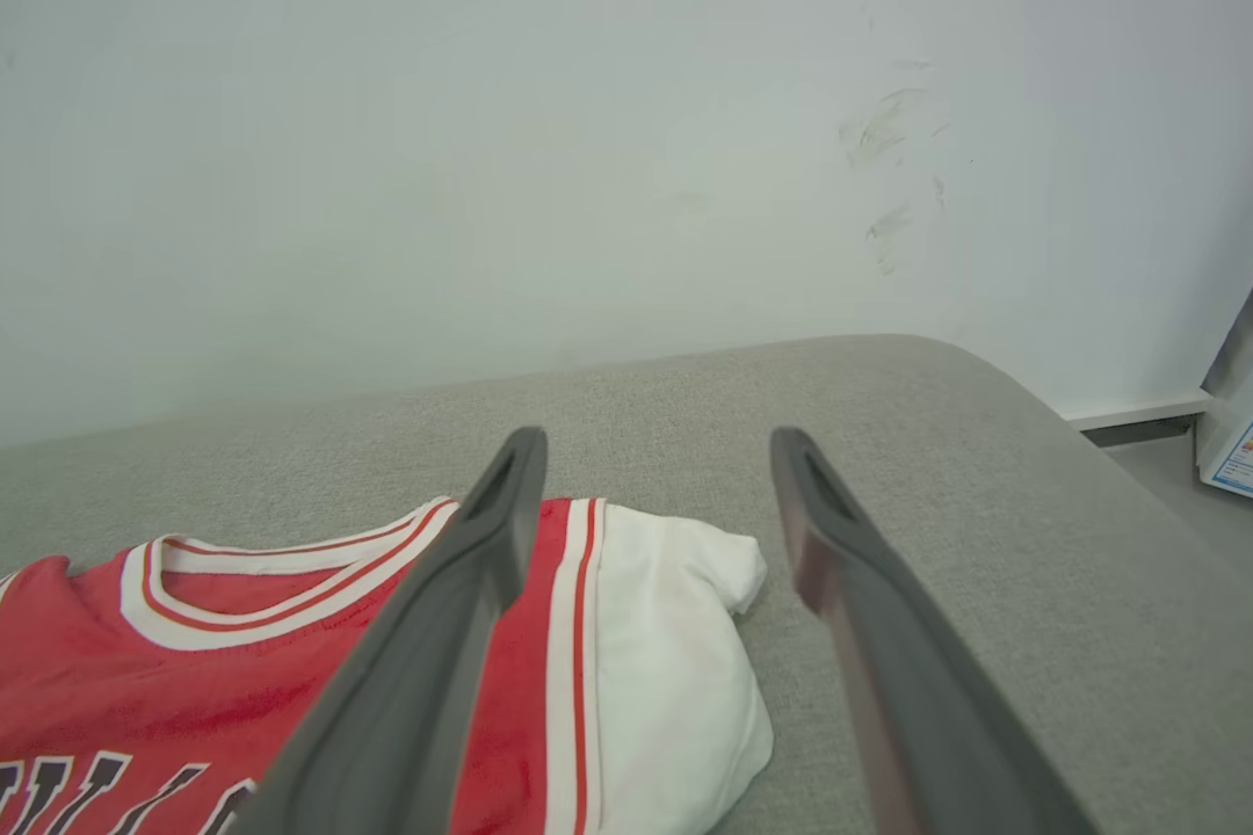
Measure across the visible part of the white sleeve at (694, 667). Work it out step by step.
Physical size ≈ 5.6 cm
Edge pixels: (597, 670), (749, 666)
Size in pixels = √((749 − 597)² + (670 − 666)²) = 152 px
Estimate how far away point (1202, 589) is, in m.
0.24
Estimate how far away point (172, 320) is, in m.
0.54
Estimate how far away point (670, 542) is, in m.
0.25
